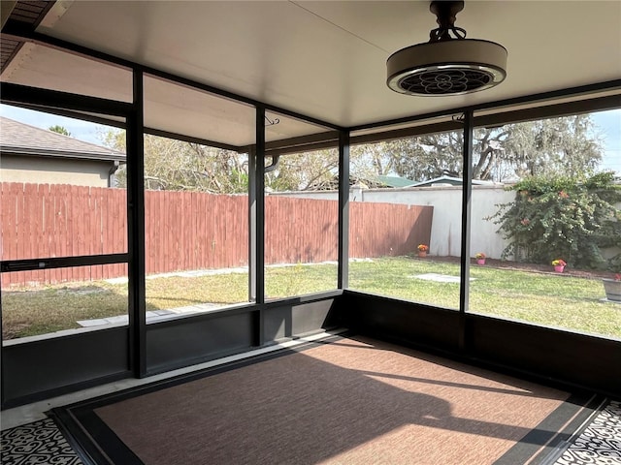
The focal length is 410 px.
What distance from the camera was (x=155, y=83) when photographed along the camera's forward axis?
328 centimetres

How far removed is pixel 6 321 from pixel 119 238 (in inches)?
33.6

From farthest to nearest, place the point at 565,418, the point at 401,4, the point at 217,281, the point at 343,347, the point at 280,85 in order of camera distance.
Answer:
1. the point at 217,281
2. the point at 343,347
3. the point at 280,85
4. the point at 565,418
5. the point at 401,4

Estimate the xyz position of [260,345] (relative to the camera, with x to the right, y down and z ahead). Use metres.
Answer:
(-0.48, 1.08, 3.93)

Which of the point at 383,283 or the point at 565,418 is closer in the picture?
the point at 565,418

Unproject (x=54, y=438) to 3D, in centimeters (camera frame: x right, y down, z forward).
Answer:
(-140, 113, 226)

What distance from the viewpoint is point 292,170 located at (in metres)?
9.12

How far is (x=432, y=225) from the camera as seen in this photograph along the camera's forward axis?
28.3 ft

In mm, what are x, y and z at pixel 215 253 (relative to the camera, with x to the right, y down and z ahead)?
(-1224, 270, 5324)

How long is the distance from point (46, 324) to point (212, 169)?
3968mm

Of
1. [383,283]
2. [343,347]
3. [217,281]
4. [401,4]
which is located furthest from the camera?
[383,283]

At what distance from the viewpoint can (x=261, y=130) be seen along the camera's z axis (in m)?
3.96

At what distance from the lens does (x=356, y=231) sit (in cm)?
763

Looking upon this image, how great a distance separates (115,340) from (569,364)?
11.3 ft

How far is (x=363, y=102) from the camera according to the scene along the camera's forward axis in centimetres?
379

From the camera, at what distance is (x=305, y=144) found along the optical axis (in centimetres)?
509

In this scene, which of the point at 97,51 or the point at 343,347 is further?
the point at 343,347

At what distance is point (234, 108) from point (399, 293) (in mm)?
4213

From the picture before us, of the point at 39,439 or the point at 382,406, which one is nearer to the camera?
the point at 39,439

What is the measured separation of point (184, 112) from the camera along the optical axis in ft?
12.9

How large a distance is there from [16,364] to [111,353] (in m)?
0.58

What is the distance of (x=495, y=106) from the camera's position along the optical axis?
363 centimetres

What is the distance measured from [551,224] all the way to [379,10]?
6.96 meters
